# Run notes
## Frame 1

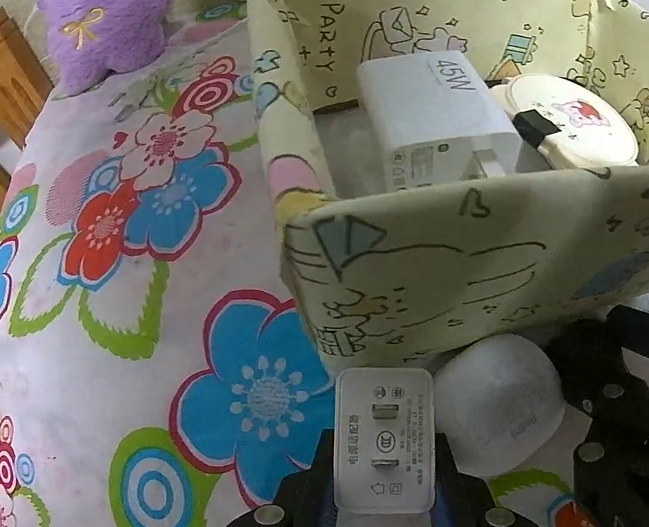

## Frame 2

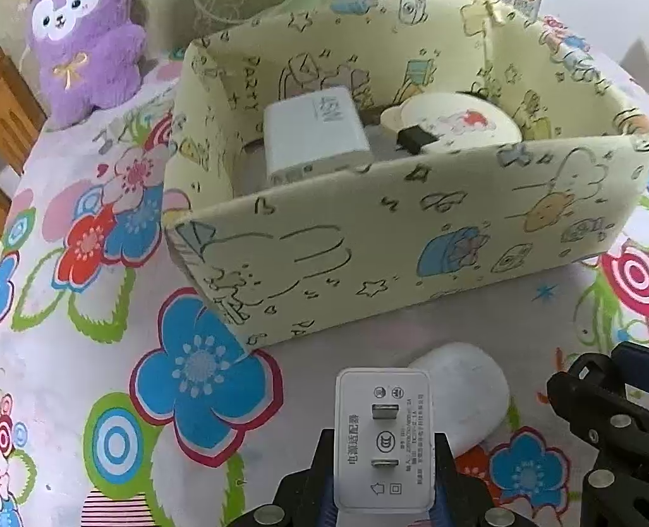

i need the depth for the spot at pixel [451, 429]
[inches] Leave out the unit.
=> 5.5
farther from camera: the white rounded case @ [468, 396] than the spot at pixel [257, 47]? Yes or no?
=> No
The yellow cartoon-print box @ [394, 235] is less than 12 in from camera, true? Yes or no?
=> Yes
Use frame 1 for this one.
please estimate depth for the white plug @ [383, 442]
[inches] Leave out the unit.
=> 3.5
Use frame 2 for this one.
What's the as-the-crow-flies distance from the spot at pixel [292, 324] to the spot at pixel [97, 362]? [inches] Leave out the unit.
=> 5.0
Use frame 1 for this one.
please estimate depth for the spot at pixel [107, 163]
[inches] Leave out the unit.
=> 9.3
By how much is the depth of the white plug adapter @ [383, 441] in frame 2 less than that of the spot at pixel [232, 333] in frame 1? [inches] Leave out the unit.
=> 2.8
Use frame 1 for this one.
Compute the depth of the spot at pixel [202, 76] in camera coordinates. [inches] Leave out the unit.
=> 10.7
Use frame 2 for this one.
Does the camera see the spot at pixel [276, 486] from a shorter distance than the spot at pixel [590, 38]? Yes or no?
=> Yes
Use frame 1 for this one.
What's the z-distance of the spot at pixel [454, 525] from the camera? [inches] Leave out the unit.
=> 2.5
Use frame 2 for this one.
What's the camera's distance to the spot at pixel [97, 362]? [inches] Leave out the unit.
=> 7.8
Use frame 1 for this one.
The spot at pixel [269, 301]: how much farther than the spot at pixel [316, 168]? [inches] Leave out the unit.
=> 3.5
